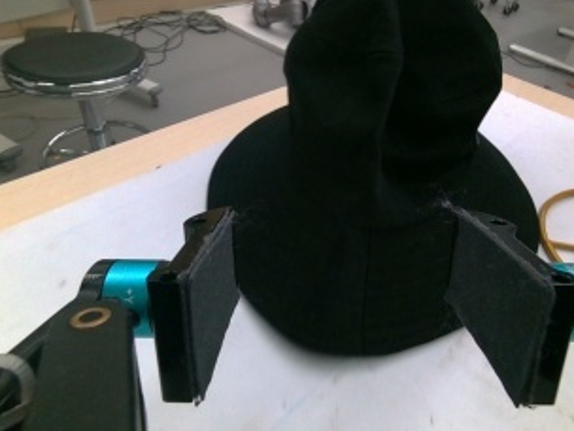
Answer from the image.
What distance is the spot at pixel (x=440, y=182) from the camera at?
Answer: Roughly 10.6 inches.
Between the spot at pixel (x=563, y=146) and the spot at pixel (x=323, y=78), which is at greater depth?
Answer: The spot at pixel (x=563, y=146) is deeper.
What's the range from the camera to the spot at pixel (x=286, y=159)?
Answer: It's 11.5 inches away.
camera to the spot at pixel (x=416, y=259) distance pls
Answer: 9.0 inches from the camera.
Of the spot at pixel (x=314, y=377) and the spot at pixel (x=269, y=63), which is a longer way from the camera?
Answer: Probably the spot at pixel (x=269, y=63).
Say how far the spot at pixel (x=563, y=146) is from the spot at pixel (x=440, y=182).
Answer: Roughly 8.6 inches.
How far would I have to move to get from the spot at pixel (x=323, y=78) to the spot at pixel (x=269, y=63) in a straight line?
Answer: 77.9 inches
